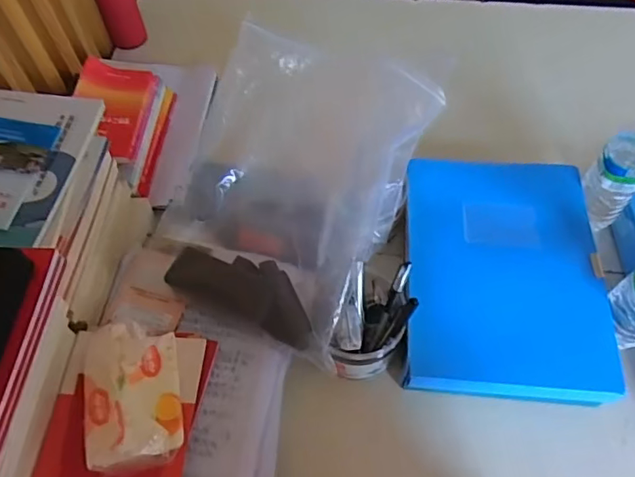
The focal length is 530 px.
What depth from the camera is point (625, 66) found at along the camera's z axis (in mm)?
1016

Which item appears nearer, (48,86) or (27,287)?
(27,287)

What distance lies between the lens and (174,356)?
0.587 meters

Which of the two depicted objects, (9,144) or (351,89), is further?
(351,89)

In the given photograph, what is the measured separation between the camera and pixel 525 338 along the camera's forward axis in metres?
0.628

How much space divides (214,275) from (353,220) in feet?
0.614

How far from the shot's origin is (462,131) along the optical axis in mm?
879

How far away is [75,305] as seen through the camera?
609mm

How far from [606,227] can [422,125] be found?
0.357 m

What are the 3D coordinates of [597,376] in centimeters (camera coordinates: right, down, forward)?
(31.5, 15.5, 59.0)

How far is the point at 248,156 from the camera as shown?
2.301 feet

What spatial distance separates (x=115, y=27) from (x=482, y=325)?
81.5 cm

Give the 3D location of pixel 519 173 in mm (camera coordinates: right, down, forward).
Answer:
(279, -89, 726)

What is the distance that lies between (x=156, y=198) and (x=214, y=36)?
22.45 inches

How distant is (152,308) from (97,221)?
0.421ft

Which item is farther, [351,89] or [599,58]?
[599,58]

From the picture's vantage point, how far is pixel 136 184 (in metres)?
0.764

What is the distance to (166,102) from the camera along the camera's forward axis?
33.95 inches

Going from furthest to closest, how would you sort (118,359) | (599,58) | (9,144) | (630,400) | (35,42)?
(599,58), (35,42), (630,400), (9,144), (118,359)

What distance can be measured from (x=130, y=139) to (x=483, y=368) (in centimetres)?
57.7

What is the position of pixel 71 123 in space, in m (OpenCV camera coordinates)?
(-0.289, -0.135, 0.618)

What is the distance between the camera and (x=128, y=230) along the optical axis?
0.729m

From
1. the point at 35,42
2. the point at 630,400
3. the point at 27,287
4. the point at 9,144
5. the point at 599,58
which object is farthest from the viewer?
the point at 599,58
